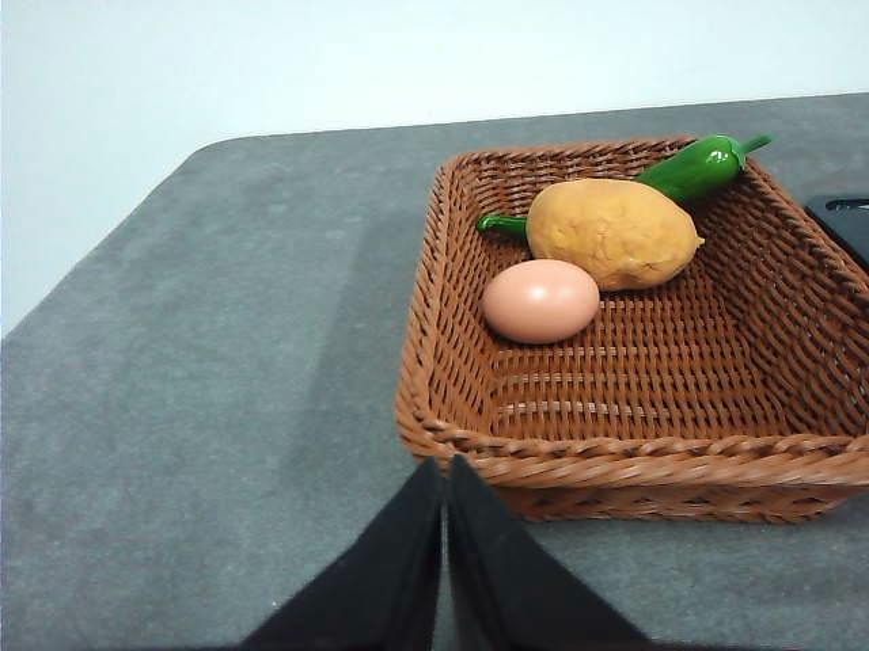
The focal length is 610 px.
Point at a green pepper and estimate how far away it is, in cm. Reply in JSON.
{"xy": [690, 168], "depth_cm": 36.7}
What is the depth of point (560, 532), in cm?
24.3
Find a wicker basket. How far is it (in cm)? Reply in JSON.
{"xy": [450, 341], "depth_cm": 27.1}
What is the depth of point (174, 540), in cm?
25.2
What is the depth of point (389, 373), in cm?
33.0
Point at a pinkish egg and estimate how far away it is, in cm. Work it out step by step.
Pixel: (539, 299)
Edge pixels: (482, 301), (599, 301)
Size in pixels = 599 - 482 = 117 px
Real size ≈ 5.9 cm
Depth = focal length * real size / size in pixels = 610 * 5.9 / 117 = 30.8 cm
